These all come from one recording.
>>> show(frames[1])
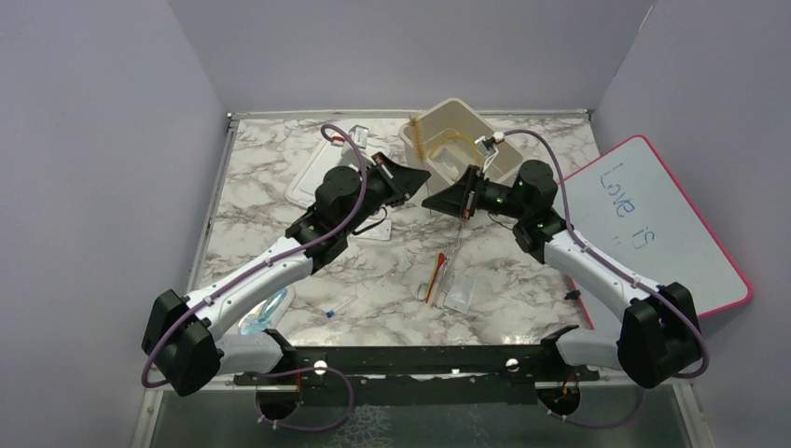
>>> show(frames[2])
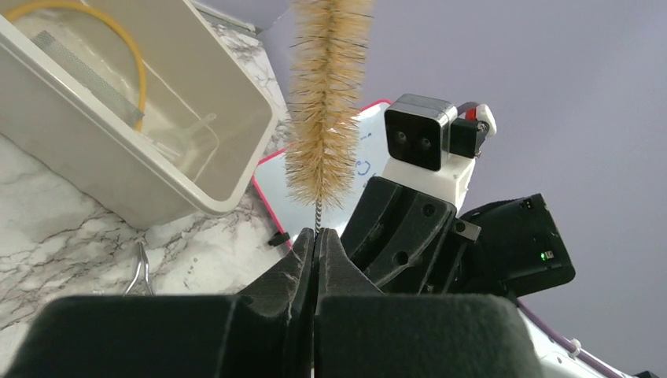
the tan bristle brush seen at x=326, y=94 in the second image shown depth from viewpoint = 11.8 centimetres
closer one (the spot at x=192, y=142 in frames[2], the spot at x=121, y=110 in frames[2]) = the spot at x=121, y=110 in frames[2]
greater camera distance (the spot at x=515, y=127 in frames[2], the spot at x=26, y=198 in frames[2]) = the spot at x=515, y=127 in frames[2]
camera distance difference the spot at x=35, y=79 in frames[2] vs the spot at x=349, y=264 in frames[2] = 15.0 centimetres
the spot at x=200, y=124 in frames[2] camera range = 49.0 centimetres
